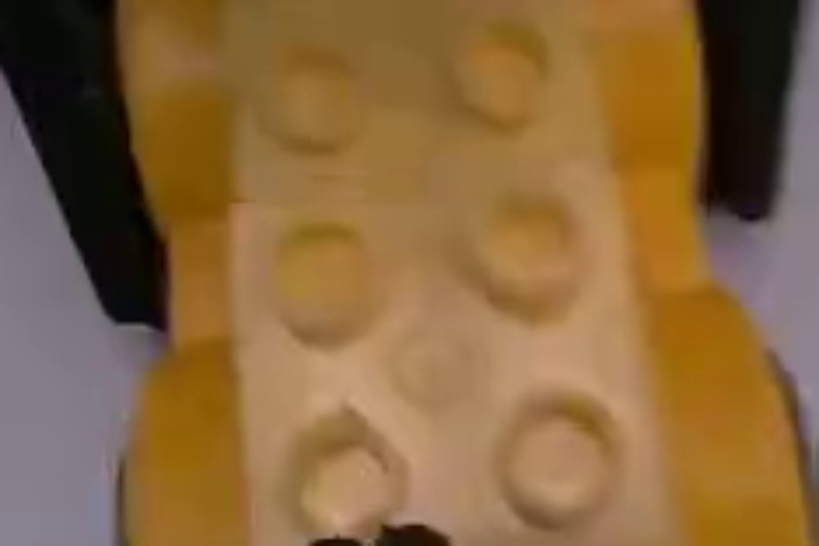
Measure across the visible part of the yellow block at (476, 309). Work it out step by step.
Actual size ≈ 4.9 cm
Edge pixels: (171, 312), (735, 308)
Size in the image = sqrt((735 - 171)^2 + (312 - 308)^2) = 564 px
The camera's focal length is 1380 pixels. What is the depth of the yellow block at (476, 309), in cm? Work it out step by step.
Distance from the camera = focal length * actual size / size in the image = 1380 * 4.9 / 564 = 12.0 cm
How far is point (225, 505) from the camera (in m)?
0.110
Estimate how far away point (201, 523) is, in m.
0.110
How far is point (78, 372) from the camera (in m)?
0.152
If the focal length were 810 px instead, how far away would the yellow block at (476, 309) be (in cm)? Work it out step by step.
Distance from the camera = focal length * actual size / size in the image = 810 * 4.9 / 564 = 7.0 cm
